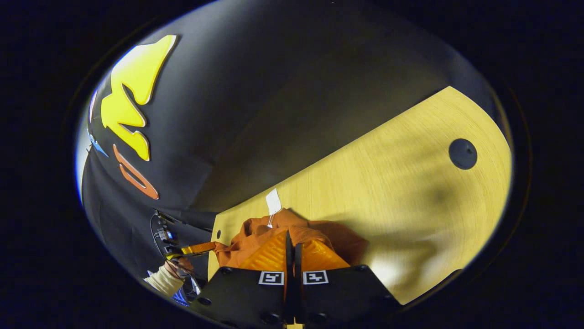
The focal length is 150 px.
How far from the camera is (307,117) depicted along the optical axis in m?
0.20

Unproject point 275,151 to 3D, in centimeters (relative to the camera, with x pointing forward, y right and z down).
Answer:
(27.0, -3.3, -3.6)

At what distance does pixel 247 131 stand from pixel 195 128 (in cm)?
8.6

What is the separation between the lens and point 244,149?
0.25 metres

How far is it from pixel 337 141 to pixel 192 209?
27.06 inches

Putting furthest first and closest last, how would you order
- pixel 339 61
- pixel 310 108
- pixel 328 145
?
pixel 328 145
pixel 310 108
pixel 339 61

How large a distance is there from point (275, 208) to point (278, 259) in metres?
0.29

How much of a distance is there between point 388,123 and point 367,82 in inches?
5.56

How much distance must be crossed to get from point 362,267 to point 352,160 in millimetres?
246

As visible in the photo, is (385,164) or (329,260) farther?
(385,164)

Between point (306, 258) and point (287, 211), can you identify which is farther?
point (287, 211)

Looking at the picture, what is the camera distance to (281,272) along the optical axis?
2.50 inches

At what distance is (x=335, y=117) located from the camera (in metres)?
0.21

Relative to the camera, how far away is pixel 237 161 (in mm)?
280

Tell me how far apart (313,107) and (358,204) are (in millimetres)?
186

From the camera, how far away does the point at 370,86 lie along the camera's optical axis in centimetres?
15.6

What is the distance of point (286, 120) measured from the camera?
0.20 m

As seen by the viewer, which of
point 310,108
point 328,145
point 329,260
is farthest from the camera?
point 328,145

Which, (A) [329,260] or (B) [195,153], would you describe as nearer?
(A) [329,260]

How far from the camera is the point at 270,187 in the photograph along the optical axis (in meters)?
0.44

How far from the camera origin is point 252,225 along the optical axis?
39.2 cm

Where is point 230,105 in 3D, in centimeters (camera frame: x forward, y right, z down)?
(16.4, -8.2, -9.3)

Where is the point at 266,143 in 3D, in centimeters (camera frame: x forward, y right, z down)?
(24.6, -4.6, -4.8)
